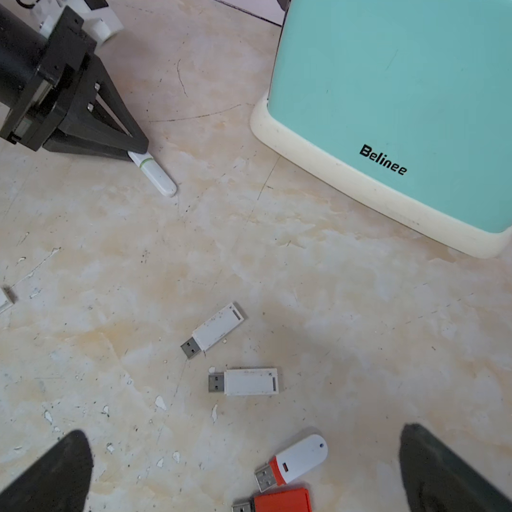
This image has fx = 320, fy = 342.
Suppose a toy car drives from the white usb drive straight to the photo's left side. Does it have to cross the middle of the photo? -> no
If the photo is rotated 90 degrees clockwise, which ends up farther right: the orange collar or the white usb drive? -> the white usb drive
If the orange collar started tipping sideways toward the white usb drive, which side of the orange collar, right or left as the camera sees it, would need a brace? -> left
